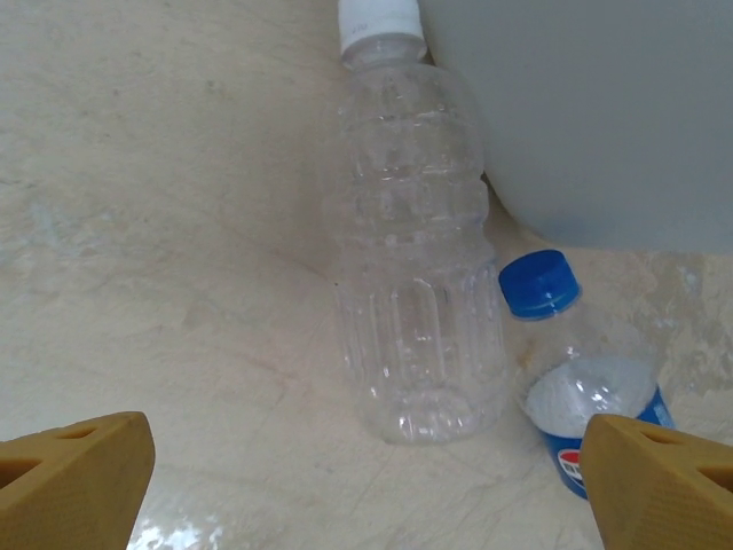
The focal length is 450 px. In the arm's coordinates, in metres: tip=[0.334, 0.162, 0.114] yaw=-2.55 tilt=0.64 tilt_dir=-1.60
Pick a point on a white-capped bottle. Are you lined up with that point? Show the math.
White-capped bottle: pixel (418, 287)
Where the gripper would land if lowered vertically: (272, 363)
Gap right in the image ≈ 0.038 m
Gap up in the image ≈ 0.031 m
Image right, in the arm's axes = (cos(yaw), sin(yaw)) = (cos(-2.55), sin(-2.55)) = (-0.830, -0.558)
Image up, in the arm's axes = (-sin(yaw), cos(yaw)) = (0.558, -0.830)
Move = gap right × image right + gap up × image up = 0.038 × (-0.830, -0.558) + 0.031 × (0.558, -0.830) = (-0.014, -0.047) m
New position = tip + move = (0.334, 0.162) + (-0.014, -0.047) = (0.320, 0.115) m
Length of the move = √((-0.014)² + (-0.047)²) = 0.049 m
Lined up (within 0.02 m)? 0.049 ≥ 0.02, so no
